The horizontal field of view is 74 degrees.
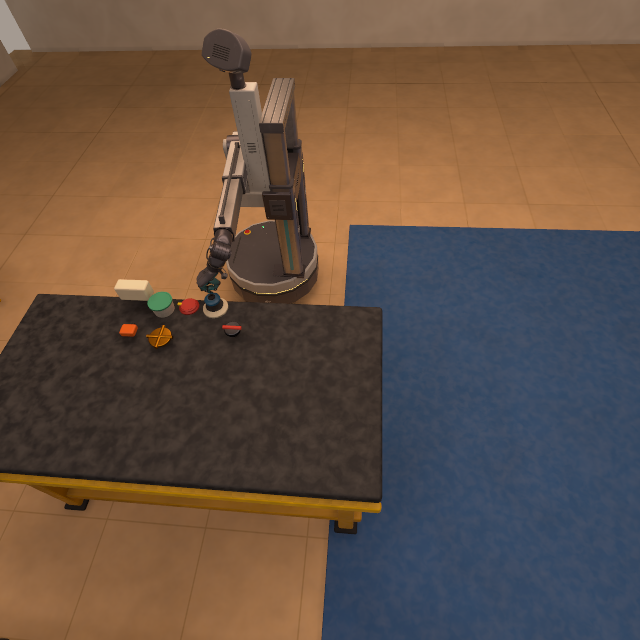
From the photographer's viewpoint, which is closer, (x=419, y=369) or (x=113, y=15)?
(x=419, y=369)

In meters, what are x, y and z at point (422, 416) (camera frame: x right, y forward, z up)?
(0.565, 2.343, -0.532)

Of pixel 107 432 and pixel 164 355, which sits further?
pixel 164 355

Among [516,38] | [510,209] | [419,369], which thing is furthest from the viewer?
[516,38]

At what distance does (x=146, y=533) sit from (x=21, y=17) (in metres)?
6.407

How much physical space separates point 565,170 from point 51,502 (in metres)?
4.322

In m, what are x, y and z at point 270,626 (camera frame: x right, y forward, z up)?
(-0.213, 1.826, -1.316)

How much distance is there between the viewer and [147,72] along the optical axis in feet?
16.609

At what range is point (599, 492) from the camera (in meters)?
2.071

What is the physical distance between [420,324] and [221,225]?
147.5 centimetres

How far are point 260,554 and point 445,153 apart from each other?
11.366ft

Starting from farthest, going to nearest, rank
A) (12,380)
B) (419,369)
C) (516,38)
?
(516,38) → (419,369) → (12,380)

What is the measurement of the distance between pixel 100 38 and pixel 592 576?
7.066 meters

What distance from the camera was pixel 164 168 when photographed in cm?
387.6

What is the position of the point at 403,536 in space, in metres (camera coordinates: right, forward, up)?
(0.392, 1.997, -1.016)

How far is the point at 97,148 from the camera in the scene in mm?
4126

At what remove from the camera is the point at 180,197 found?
142.24 inches

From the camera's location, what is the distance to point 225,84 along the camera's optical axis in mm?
4790

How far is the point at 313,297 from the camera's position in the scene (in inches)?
114.01

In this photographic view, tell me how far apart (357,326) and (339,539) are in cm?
103.1

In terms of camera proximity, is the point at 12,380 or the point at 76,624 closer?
the point at 12,380

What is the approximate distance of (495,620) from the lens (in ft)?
5.882

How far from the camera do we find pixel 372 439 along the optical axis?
58.78 inches
